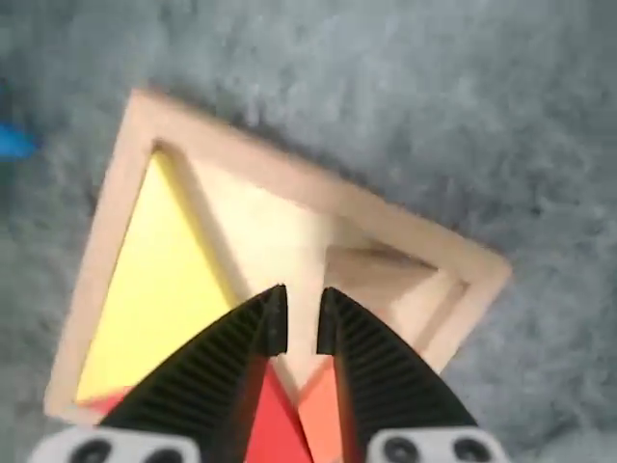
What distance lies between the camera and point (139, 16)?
0.113 metres

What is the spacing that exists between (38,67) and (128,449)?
103 millimetres

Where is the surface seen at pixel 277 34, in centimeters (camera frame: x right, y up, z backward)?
(-1.1, 5.2, -11.5)

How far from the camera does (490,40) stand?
11.5 cm

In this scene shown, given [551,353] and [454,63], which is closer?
[454,63]

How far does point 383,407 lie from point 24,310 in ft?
0.428

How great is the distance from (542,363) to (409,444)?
0.108 meters

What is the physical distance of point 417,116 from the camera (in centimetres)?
12.3

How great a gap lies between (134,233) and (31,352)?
7.1 cm

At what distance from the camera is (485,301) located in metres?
0.138

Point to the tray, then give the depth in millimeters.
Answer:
[290, 177], 123 millimeters

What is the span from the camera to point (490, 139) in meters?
0.126

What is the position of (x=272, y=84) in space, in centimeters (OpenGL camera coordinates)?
(-1.3, 4.1, -12.0)

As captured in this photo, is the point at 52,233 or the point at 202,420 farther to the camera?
the point at 52,233

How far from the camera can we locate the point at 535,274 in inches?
5.67

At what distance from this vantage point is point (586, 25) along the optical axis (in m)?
0.113

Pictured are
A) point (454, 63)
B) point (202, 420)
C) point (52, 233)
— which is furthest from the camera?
point (52, 233)

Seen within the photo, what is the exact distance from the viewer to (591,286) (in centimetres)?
14.6
